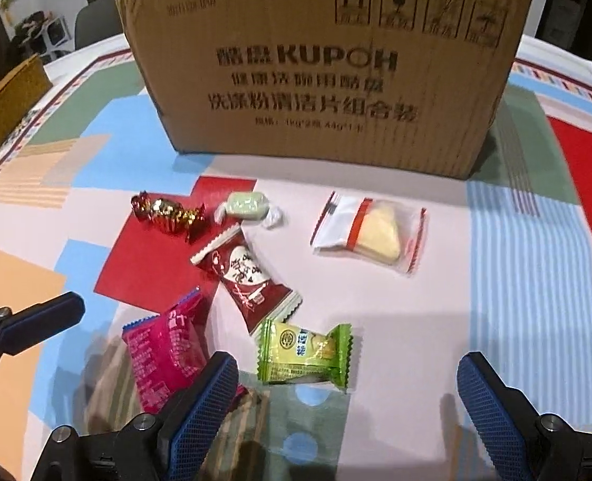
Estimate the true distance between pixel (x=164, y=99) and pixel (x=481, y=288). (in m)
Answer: 0.240 m
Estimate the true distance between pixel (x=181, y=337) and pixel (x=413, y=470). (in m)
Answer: 0.126 m
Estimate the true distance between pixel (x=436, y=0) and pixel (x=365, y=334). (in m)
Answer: 0.168 m
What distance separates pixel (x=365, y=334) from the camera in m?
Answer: 0.157 m
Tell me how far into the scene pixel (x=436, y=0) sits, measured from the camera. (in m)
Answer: 0.108 m
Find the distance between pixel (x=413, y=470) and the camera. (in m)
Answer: 0.117 m
